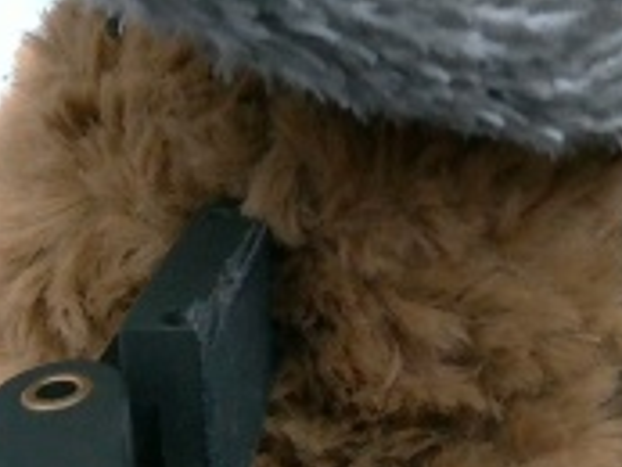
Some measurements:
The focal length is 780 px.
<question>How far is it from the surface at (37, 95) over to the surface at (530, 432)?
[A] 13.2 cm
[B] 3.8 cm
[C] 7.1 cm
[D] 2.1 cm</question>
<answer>C</answer>
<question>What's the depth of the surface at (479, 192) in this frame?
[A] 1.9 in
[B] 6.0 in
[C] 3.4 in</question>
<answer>C</answer>
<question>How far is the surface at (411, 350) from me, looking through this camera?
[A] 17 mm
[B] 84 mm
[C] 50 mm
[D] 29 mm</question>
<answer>B</answer>
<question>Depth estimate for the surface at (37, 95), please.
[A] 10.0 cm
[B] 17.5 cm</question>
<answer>A</answer>
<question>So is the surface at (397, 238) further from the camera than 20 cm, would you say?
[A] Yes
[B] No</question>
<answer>B</answer>
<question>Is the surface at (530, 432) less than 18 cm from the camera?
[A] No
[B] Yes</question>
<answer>B</answer>
